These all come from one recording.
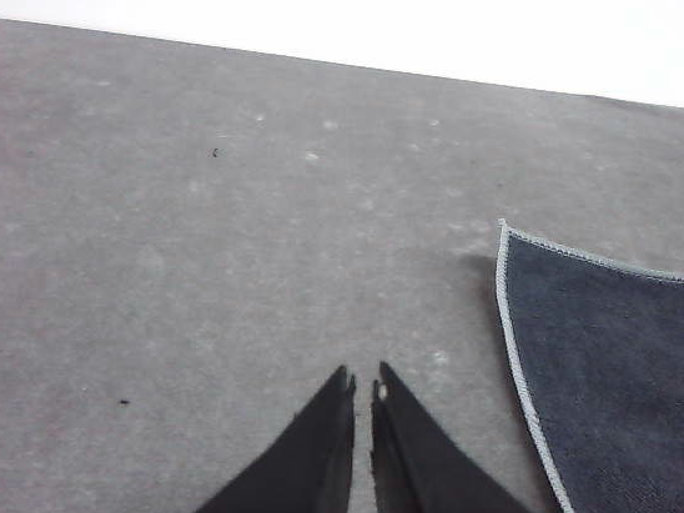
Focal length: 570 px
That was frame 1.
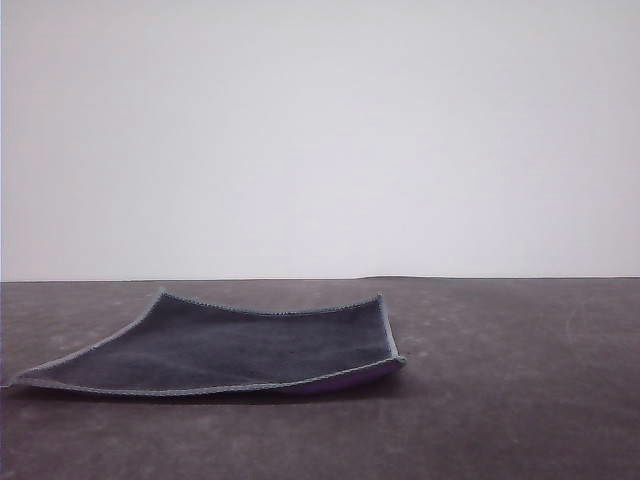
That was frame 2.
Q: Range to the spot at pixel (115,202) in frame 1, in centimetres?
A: roughly 37.9 centimeters
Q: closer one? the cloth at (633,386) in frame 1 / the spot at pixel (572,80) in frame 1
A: the cloth at (633,386) in frame 1
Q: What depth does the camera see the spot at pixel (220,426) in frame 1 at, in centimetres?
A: roughly 24.7 centimeters
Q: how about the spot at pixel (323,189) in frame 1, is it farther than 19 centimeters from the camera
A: yes
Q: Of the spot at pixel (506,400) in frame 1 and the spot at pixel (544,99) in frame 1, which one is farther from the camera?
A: the spot at pixel (544,99) in frame 1
